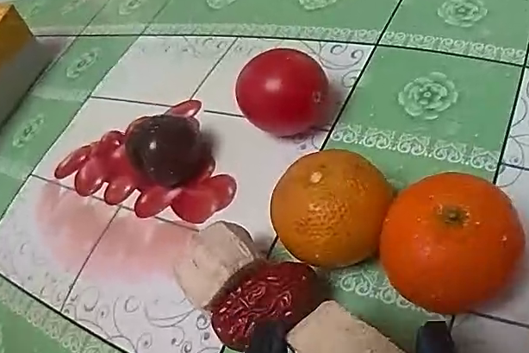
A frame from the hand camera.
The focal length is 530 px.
Suppose the dark round fruit at column 164, row 147 gets bumped rightward in the photo. Does that move it toward the centre?
yes
Is a rightward move in the image the correct choice for getting from the dark round fruit at column 164, row 147 to the red tomato at column 279, row 88?
yes
